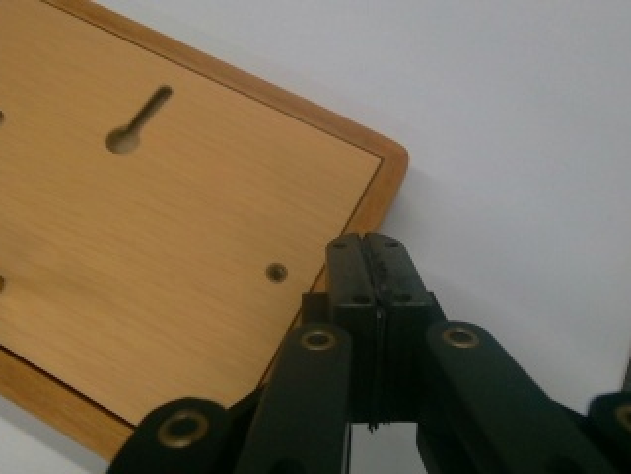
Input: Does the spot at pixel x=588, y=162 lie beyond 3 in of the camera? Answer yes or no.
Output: yes
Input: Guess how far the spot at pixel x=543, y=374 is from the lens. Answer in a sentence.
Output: The depth of the spot at pixel x=543, y=374 is 5.8 in.
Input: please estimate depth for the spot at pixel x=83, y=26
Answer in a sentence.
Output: In this image, the depth of the spot at pixel x=83, y=26 is roughly 7.1 in.
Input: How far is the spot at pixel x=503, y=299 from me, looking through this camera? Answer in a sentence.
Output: Along the camera's viewing axis, the spot at pixel x=503, y=299 is 6.1 in out.
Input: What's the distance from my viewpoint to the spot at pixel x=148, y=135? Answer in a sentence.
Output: Judging by eye, the spot at pixel x=148, y=135 is 6.5 in from the camera.
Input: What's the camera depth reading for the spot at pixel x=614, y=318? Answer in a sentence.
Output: From where the picture was taken, the spot at pixel x=614, y=318 is about 6.1 in away.
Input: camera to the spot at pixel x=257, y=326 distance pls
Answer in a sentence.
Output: Looking through the camera, the spot at pixel x=257, y=326 is about 5.4 in away.
